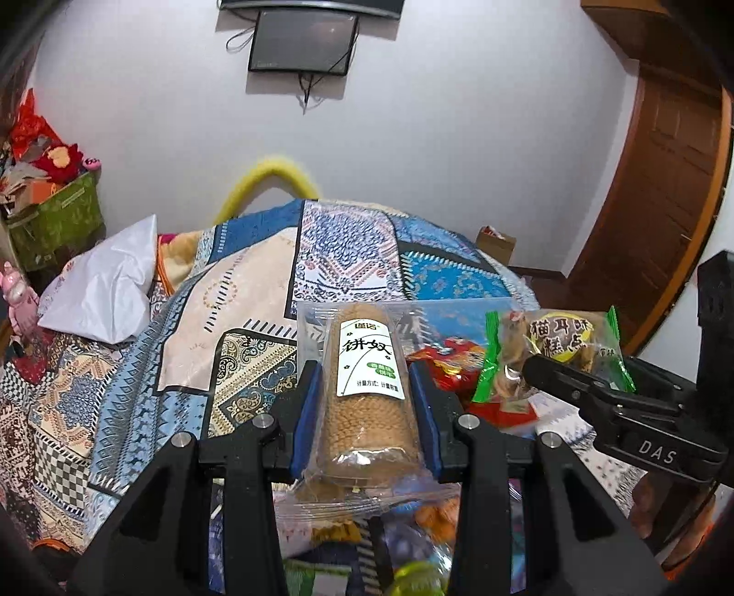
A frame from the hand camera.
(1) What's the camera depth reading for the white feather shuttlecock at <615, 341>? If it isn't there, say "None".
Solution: None
